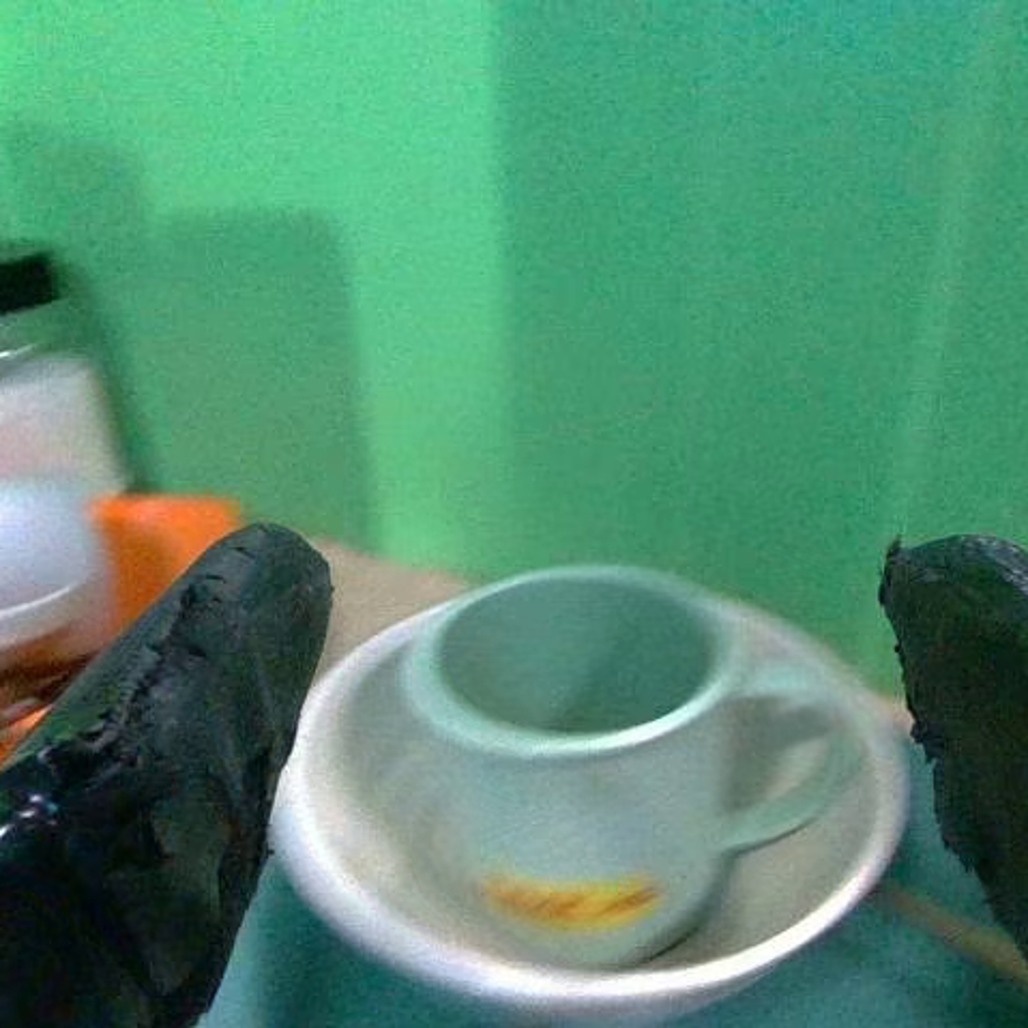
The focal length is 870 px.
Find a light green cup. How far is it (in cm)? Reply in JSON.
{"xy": [589, 803], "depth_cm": 18.0}
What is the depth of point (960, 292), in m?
0.245
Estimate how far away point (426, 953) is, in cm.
17.4
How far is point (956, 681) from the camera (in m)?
0.084
